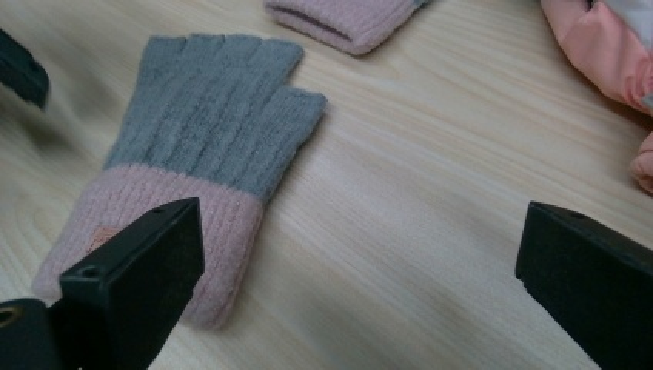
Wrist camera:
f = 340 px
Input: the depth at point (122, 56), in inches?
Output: 8.2
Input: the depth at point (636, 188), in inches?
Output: 5.5
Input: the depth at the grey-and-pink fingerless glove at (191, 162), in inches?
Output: 6.0
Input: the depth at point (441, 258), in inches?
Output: 5.2
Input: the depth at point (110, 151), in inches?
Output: 6.5
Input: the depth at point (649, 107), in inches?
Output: 5.5
